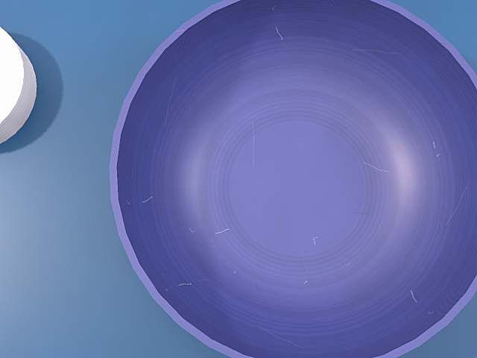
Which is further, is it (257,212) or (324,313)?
(257,212)

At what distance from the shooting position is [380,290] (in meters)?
0.268

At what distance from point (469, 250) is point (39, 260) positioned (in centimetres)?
19.5

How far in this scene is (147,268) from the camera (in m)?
0.241

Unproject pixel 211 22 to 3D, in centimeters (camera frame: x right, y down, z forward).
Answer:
(-1.2, -6.8, 26.1)

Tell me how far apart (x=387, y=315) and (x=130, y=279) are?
0.119 meters

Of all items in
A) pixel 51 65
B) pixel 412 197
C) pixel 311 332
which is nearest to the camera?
pixel 311 332

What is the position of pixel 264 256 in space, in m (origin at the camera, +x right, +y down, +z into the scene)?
(0.012, 0.036, 0.282)

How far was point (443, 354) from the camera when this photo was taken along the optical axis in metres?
0.279

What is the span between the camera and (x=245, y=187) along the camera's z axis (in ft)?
0.948

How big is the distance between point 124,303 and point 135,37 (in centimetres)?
13.3

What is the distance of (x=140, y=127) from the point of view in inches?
10.28

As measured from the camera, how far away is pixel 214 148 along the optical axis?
11.46 inches

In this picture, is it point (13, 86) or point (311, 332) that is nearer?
point (311, 332)

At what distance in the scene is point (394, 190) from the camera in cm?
28.7

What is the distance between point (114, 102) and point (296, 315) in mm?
137

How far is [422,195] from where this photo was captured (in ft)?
0.916

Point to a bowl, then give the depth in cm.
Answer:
(302, 178), 29.0 cm
